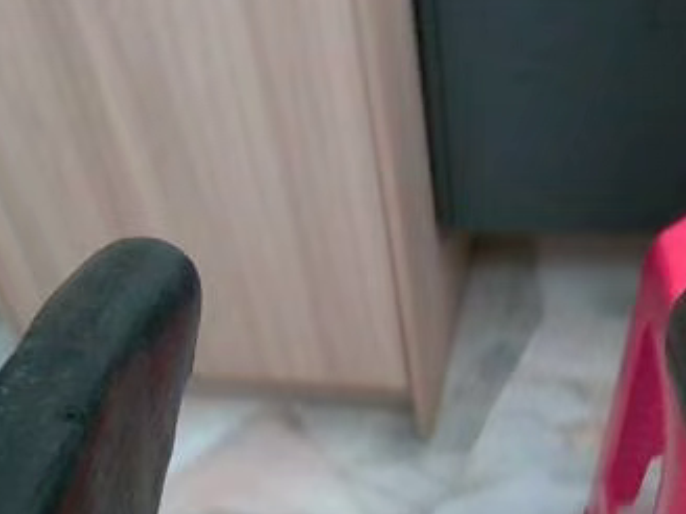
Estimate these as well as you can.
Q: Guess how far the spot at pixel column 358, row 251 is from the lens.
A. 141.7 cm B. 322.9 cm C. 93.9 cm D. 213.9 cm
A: C
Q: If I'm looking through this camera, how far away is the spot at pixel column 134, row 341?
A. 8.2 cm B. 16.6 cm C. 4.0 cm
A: A
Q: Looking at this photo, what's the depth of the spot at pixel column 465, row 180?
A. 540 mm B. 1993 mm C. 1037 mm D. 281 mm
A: C
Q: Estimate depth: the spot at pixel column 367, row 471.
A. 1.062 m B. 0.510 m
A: A
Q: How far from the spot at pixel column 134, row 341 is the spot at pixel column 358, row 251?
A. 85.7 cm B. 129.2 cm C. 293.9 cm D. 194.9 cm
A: A
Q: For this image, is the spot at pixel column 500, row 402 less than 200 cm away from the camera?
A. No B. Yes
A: B
